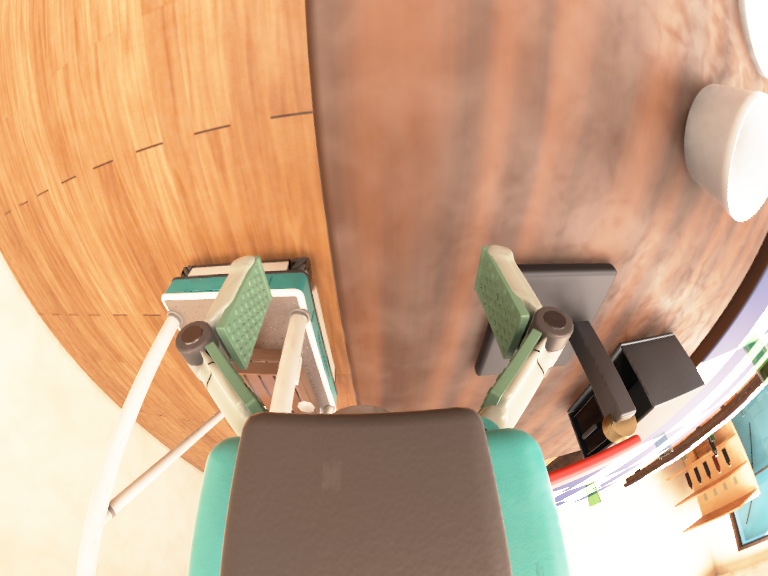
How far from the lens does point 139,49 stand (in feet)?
1.834

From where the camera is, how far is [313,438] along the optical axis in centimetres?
3.3

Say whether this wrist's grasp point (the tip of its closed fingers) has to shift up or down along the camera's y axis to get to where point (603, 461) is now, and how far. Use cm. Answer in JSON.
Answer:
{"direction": "down", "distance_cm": 12.0}

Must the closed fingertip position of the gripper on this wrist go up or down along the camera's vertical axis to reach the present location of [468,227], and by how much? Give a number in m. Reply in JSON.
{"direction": "up", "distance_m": 0.032}

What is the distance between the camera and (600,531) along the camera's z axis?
269.4 cm

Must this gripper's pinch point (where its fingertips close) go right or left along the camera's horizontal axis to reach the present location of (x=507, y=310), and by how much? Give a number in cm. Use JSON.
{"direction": "right", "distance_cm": 5.1}

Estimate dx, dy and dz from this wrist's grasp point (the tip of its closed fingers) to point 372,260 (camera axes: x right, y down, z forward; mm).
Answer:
(-2, -11, 75)

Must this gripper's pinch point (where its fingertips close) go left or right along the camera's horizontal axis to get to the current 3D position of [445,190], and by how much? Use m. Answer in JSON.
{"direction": "right", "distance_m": 0.043}

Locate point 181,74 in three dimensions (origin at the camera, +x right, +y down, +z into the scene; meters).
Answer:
(-0.636, -0.670, 0.657)

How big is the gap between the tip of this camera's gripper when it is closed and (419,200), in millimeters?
71

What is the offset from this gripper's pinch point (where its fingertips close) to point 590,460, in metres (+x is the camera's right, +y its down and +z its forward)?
(0.137, 0.118, 0.008)

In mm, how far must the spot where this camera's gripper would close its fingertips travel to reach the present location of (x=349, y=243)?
72

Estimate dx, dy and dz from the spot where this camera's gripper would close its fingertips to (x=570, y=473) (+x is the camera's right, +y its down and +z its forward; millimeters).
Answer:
(120, 121, 5)

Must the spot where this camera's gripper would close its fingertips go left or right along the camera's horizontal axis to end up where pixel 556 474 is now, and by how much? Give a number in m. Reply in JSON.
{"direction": "right", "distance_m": 0.110}

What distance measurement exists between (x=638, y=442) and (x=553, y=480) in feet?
0.255

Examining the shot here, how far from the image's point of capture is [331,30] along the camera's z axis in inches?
4.60

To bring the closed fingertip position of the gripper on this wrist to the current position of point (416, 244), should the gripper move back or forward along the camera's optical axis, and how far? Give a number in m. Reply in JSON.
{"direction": "forward", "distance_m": 0.068}

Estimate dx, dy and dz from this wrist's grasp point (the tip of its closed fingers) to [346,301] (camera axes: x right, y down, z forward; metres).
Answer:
(-0.023, 0.018, 0.099)
